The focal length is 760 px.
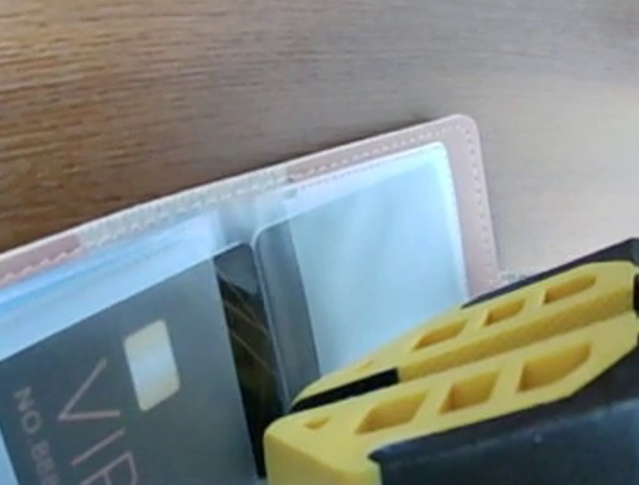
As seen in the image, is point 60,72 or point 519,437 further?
point 60,72

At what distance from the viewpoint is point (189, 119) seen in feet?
0.411

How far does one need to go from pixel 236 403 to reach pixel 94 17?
0.067 metres

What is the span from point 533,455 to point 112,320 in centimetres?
6.4

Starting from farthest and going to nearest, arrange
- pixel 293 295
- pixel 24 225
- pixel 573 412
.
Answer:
pixel 293 295 → pixel 24 225 → pixel 573 412

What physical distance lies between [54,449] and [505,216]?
129 millimetres

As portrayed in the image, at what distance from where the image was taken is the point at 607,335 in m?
0.088

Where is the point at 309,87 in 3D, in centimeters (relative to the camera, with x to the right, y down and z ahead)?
(-0.2, -3.0, 14.3)

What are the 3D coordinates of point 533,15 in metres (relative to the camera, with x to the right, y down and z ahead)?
(0.062, -0.065, 0.201)

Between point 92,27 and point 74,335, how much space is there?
0.159 ft

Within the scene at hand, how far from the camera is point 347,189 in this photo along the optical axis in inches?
5.80

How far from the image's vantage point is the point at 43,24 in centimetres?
10.7

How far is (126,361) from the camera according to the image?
108 millimetres

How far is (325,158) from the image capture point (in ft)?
0.478

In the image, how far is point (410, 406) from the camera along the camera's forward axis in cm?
9.9

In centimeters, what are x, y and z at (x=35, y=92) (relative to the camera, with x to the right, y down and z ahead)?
(-4.2, -2.3, 10.6)

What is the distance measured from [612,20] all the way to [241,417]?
7.67 inches

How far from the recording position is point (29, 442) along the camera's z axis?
9.6cm

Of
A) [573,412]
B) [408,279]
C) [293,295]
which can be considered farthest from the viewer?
[408,279]

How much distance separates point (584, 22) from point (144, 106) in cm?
16.1

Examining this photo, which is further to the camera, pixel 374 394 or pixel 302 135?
pixel 302 135

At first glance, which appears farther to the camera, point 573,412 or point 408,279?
point 408,279

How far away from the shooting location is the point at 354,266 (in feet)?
0.486
